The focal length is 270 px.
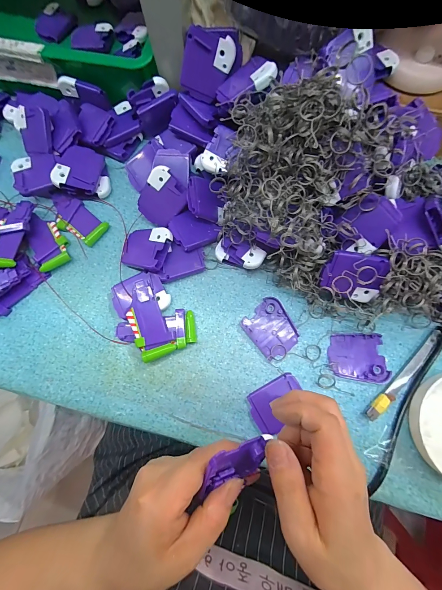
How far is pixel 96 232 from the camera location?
347 millimetres

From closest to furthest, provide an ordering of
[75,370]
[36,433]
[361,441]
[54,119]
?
[361,441]
[75,370]
[54,119]
[36,433]

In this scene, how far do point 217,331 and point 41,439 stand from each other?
1.763 feet

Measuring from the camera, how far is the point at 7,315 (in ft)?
1.090

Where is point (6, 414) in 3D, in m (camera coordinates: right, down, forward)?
(-0.531, 0.296, 0.682)

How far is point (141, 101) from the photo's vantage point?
34.1 cm

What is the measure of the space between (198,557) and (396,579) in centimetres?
14.2

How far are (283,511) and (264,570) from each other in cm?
12.0

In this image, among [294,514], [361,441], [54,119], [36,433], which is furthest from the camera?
[36,433]

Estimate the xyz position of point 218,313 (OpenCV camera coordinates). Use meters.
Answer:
(-0.002, 0.022, 0.327)

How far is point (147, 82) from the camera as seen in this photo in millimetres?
330

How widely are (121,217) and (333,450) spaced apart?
339mm

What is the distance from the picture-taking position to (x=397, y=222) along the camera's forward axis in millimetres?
264

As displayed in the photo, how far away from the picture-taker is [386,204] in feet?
0.875

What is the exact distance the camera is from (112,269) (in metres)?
0.345

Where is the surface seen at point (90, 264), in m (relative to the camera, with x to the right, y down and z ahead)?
(-0.163, -0.038, 0.345)

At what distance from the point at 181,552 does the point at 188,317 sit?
0.650ft

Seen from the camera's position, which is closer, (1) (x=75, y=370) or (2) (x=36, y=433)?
(1) (x=75, y=370)

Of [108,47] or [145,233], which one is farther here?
[108,47]

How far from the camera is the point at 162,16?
0.951ft

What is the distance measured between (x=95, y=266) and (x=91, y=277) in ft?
0.045

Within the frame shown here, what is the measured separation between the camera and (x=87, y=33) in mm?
418

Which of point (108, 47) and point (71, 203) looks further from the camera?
point (108, 47)
